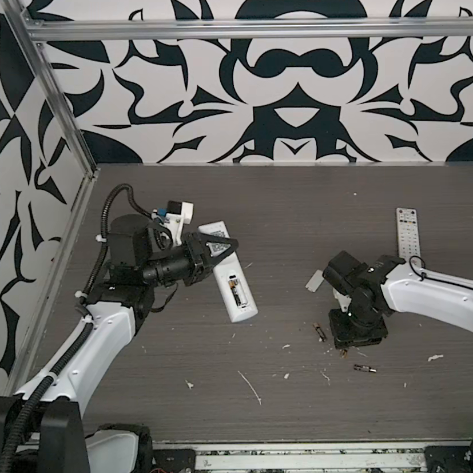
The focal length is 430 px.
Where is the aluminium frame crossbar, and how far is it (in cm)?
(35, 28), 93.9 cm
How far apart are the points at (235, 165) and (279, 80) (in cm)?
30.4
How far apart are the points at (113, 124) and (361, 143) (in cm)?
68.8
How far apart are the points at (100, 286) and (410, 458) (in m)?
0.61
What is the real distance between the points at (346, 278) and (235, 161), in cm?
63.6
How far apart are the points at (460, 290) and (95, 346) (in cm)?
45.7
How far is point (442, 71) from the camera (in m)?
1.05
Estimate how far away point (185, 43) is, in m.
1.00
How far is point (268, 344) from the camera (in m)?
0.90
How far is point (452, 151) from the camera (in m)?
1.25
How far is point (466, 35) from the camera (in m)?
0.98
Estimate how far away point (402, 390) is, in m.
0.85
